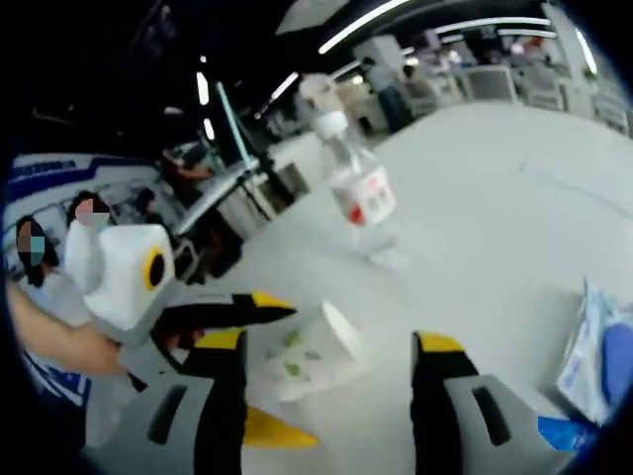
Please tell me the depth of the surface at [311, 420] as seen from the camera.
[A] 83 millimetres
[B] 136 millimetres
B

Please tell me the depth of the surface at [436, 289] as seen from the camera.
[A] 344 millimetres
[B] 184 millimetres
B

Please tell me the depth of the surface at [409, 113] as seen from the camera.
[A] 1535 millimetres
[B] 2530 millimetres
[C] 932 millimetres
B

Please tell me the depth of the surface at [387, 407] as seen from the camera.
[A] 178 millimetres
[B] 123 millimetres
B

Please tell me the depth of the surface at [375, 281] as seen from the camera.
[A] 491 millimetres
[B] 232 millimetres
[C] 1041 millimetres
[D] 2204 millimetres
B

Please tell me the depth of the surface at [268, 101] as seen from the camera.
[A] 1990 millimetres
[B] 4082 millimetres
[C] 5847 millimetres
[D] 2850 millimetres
B

